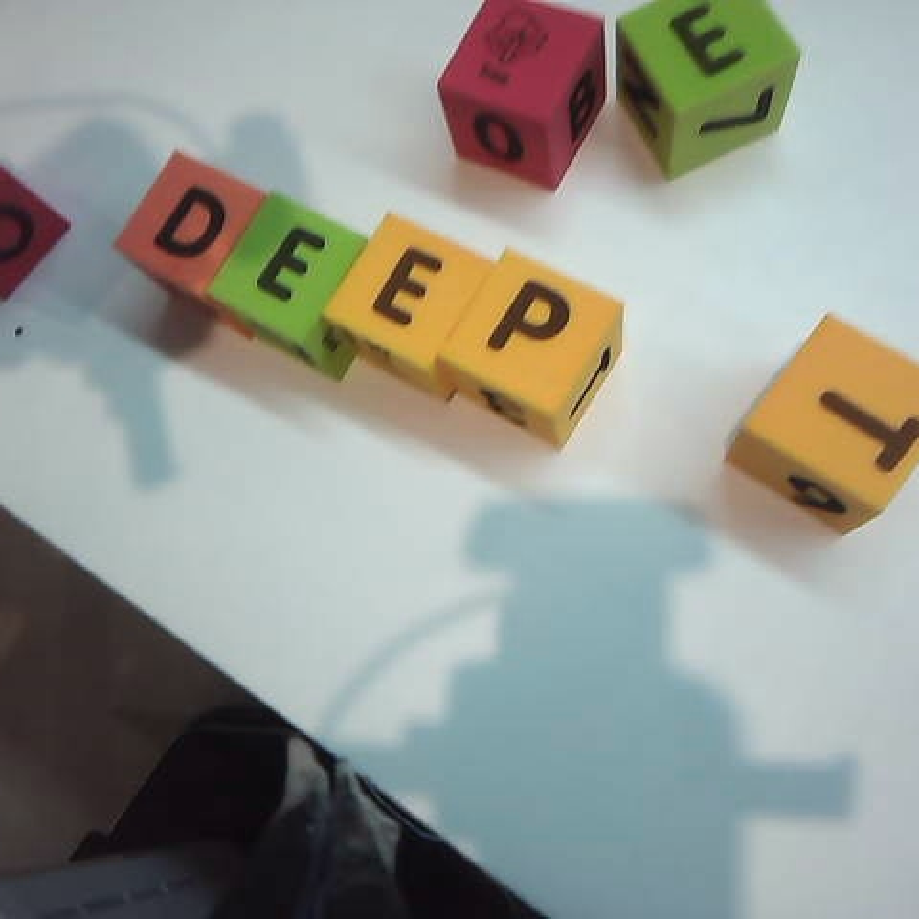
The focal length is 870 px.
Q1. How should I move, left or right, to get my gripper in line with the yellow-orange block at x=851, y=416?
A1. Right

Q2. How should I move, left or right, to get my gripper in line with the magenta block at x=523, y=81?
A2. Right

Q3. How should I move, left or right, to get my gripper in line with the lime green block at x=707, y=66?
A3. Right

Q4. Using the camera on my hand, how far up or down is the lime green block at x=707, y=66 from where I point?
A4. 3.5 centimeters up

